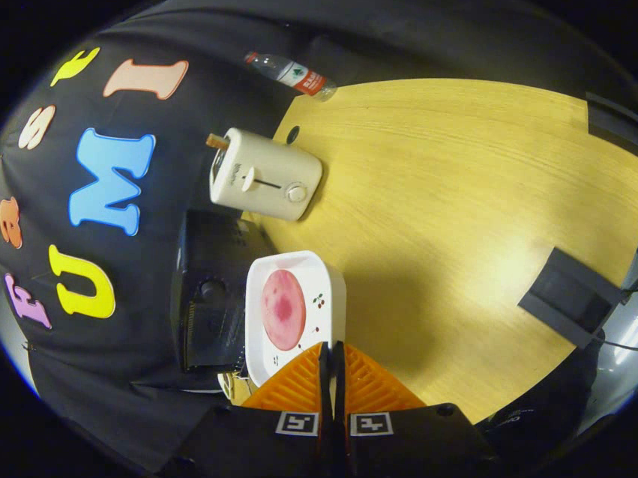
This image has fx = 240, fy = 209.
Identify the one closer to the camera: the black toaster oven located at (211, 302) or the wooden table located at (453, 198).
the wooden table
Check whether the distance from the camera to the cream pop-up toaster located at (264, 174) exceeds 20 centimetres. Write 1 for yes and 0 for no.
1
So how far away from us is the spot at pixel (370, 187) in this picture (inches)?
12.8 inches
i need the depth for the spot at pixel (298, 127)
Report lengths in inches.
23.0 inches
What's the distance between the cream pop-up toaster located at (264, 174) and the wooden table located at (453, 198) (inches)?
9.9 inches
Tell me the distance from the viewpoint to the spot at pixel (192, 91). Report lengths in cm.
52.3 centimetres
